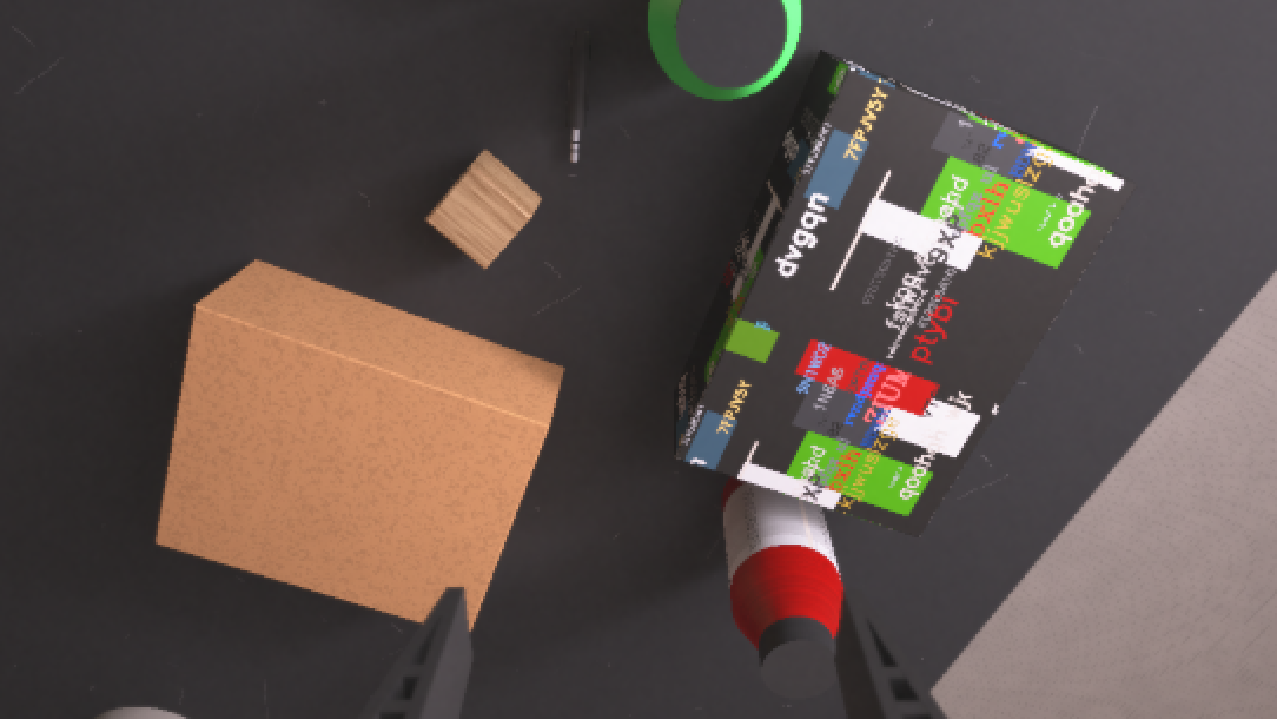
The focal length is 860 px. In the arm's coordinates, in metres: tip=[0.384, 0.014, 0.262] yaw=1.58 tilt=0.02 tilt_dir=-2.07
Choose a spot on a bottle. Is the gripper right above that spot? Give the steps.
Bottle: at (724, 17)
Where the gripper would land: (663, 249)
Gap right in the picture ≈ 0.017 m
Gap up in the picture ≈ 0.102 m
Picture right, in the arm's axes = (cos(yaw), sin(yaw)) = (cos(1.58), sin(1.58)) = (-0.009, 1.000)
Picture up, in the arm's axes = (-sin(yaw), cos(yaw)) = (-1.000, -0.009)
Move = gap right · picture right + gap up · picture up = 0.017 · (-0.009, 1.000) + 0.102 · (-1.000, -0.009) = (-0.102, 0.016) m
Target = tip + move = (0.384, 0.014) + (-0.102, 0.016) = (0.282, 0.030) m
Length of the move = √((-0.102)² + 0.016²) = 0.103 m
Lined up (within 0.02 m)? 0.103 ≥ 0.02, so no
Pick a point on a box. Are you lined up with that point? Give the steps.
Box: at (884, 295)
Where the gripper would land: (663, 249)
Gap right in the picture ≈ 0.083 m
Gap up in the picture ≈ 0.002 m
Picture right, in the arm's axes = (cos(yaw), sin(yaw)) = (cos(1.58), sin(1.58)) = (-0.009, 1.000)
Picture up, in the arm's axes = (-sin(yaw), cos(yaw)) = (-1.000, -0.009)
Move = gap right · picture right + gap up · picture up = 0.083 · (-0.009, 1.000) + 0.002 · (-1.000, -0.009) = (-0.003, 0.083) m
Target = tip + move = (0.384, 0.014) + (-0.003, 0.083) = (0.381, 0.097) m
Length of the move = √((-0.003)² + 0.083²) = 0.083 m
Lined up (within 0.02 m)? 0.083 ≥ 0.02, so no
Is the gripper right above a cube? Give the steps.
Cube: at (484, 208)
Where the gripper would land: (663, 249)
Gap right in the picture ≈ -0.071 m
Gap up in the picture ≈ 0.027 m
Picture right, in the arm's axes = (cos(yaw), sin(yaw)) = (cos(1.58), sin(1.58)) = (-0.009, 1.000)
Picture up, in the arm's axes = (-sin(yaw), cos(yaw)) = (-1.000, -0.009)
Move = gap right · picture right + gap up · picture up = -0.071 · (-0.009, 1.000) + 0.027 · (-1.000, -0.009) = (-0.026, -0.071) m
Target = tip + move = (0.384, 0.014) + (-0.026, -0.071) = (0.358, -0.057) m
Length of the move = √((-0.026)² + (-0.071)²) = 0.076 m
Lined up (within 0.02 m)? 0.076 ≥ 0.02, so no
